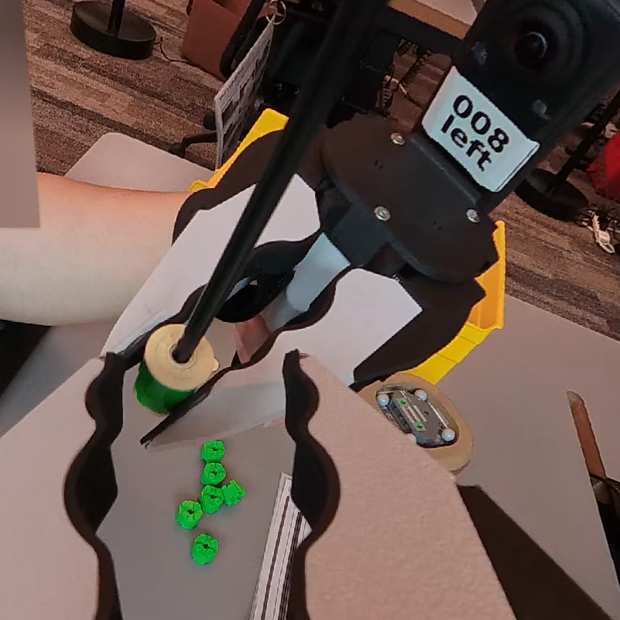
Input: I'd like to know how much farther point <587, 413> is than point <289, 152> from where the camera is. Report lengths in inches.
Output: Estimated 23.8in.
Input: I'd like to know how much farther point <377, 223> is than point <97, 502> from where the camera is. Report lengths in inches.
Output: Estimated 5.0in.
Input: I'd like to know how much farther point <65, 3> is than point <114, 551> from where the camera is. Report lengths in inches.
Output: Estimated 105.0in.
Input: Give me the depth of point <60, 15>. Report lengths in inches.
Output: It's 113.1in away.
Input: Report the point-to-point distance between point <65, 3> and point <97, 502>. Report lengths in inches.
Output: Around 135.4in, point to point.
